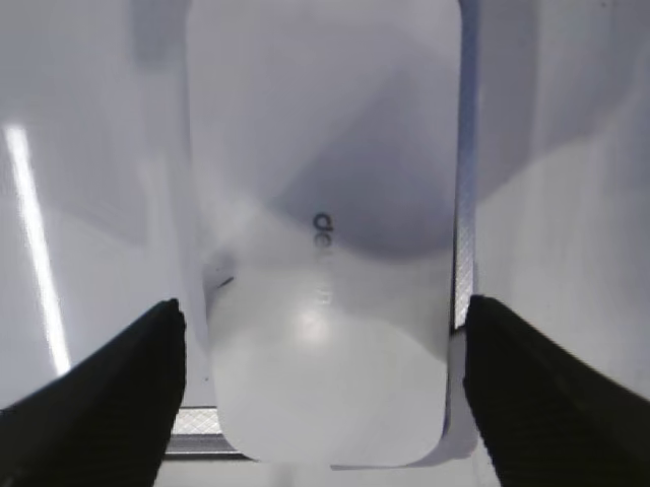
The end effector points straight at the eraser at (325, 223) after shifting 1 mm right and 26 mm up.
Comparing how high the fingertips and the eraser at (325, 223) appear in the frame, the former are lower.
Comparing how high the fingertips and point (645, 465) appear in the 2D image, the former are higher.
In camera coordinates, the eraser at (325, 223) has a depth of 114 mm.
